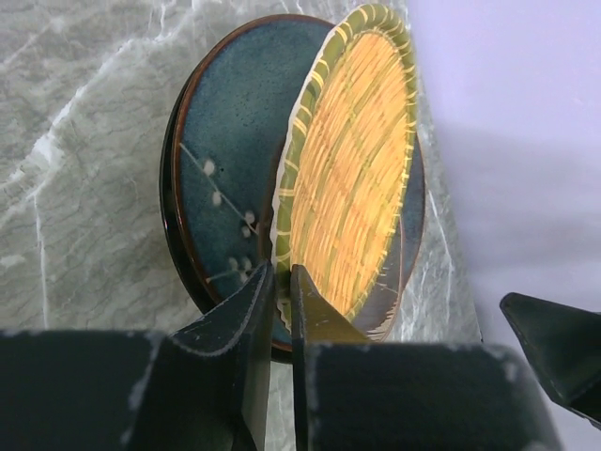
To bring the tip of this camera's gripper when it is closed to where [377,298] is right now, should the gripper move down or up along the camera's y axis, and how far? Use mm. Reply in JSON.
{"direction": "down", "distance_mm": 34}

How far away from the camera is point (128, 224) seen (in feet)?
0.67

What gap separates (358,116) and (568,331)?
191mm

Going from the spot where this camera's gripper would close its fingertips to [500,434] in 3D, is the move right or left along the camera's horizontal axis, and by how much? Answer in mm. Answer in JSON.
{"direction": "right", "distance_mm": 22}

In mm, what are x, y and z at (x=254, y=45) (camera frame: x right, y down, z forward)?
(-25, -103, 207)

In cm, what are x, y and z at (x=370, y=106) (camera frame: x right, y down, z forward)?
(4.1, -7.0, 21.1)

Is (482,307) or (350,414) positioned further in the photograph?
(482,307)

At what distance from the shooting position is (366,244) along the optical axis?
242 mm

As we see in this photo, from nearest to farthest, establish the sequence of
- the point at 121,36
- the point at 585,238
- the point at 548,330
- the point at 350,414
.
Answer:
1. the point at 350,414
2. the point at 121,36
3. the point at 548,330
4. the point at 585,238

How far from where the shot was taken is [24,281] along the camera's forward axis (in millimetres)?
174

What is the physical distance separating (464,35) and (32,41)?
39.8 centimetres

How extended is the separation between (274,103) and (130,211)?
108 millimetres

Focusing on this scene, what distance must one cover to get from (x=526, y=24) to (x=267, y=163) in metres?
0.32

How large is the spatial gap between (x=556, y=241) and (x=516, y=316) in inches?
9.49

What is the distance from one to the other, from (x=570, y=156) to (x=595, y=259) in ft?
0.39

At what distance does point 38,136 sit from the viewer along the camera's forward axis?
17.9 centimetres

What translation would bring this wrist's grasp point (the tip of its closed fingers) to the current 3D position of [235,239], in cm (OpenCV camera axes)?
(-3.0, -1.1, 5.5)

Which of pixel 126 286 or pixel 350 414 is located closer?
pixel 350 414

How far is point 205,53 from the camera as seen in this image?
238 millimetres

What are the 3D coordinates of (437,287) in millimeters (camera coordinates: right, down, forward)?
(153, 66, 407)

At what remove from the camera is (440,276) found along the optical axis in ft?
1.36

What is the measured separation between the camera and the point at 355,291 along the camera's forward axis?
23.2cm

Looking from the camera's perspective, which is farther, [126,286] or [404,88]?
[404,88]

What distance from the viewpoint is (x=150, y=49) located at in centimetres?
21.6

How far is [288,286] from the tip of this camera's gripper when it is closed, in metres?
0.04

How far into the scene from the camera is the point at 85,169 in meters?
0.19

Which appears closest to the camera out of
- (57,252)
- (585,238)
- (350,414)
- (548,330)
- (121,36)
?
(350,414)
